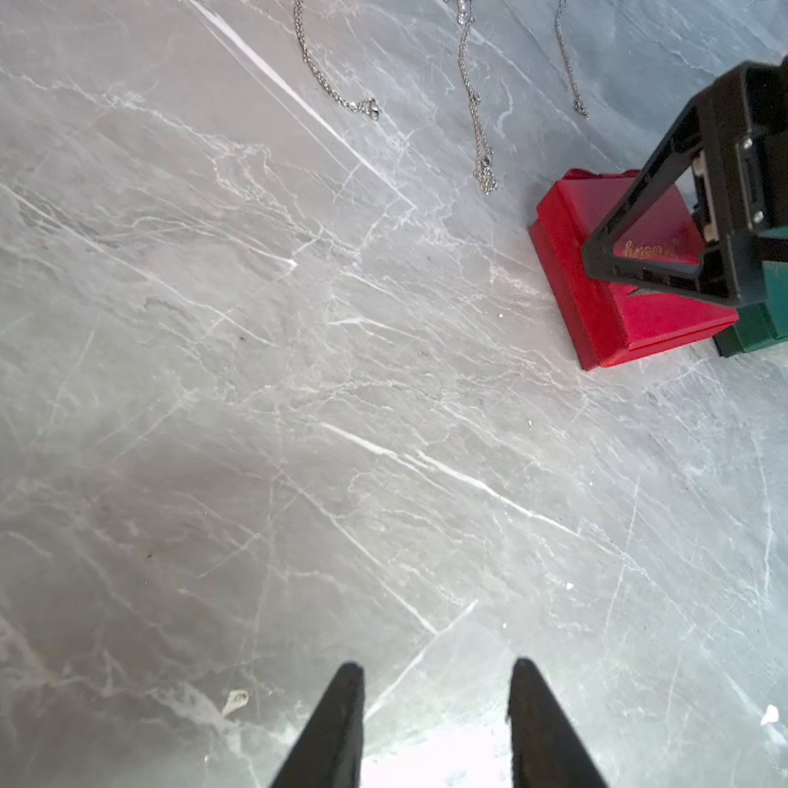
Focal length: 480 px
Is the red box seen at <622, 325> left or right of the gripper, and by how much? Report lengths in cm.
Roughly 8.4 cm to the right for the red box seen at <622, 325>.
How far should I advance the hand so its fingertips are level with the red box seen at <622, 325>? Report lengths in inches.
Close to 6.0 in.
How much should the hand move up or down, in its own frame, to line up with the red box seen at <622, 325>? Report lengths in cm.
The up/down offset of the red box seen at <622, 325> from the tool axis, in the gripper frame, is 2.3 cm up.
